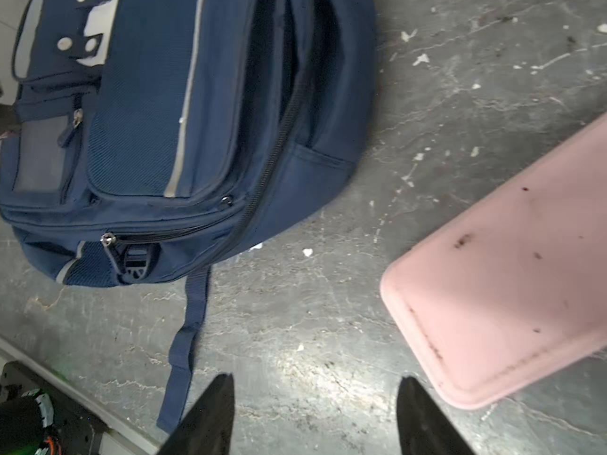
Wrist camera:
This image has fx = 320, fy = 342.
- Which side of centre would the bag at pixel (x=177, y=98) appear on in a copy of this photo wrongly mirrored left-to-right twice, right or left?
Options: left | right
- left
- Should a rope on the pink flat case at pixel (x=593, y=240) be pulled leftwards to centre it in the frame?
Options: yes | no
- yes
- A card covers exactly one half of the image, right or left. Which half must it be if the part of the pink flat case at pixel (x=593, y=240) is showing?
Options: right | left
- left
